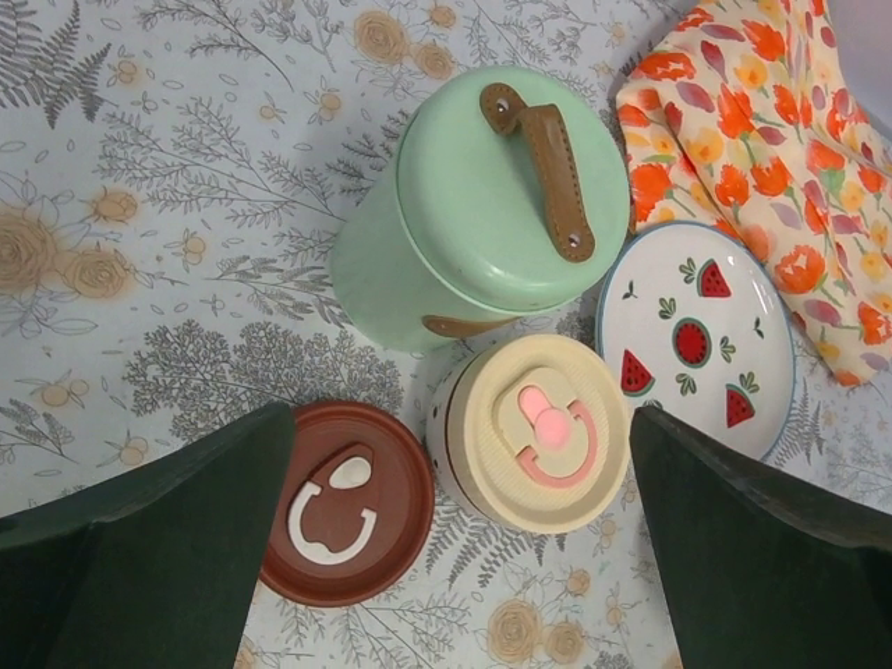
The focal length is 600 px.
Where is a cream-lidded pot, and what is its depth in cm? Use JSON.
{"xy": [527, 414], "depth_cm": 34.1}
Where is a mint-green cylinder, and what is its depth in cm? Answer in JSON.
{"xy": [449, 265], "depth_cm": 24.0}
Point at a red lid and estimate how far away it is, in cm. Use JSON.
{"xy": [356, 509], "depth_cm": 33.8}
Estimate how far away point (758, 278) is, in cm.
50.8
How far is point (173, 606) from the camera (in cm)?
9.0
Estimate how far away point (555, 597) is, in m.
0.403
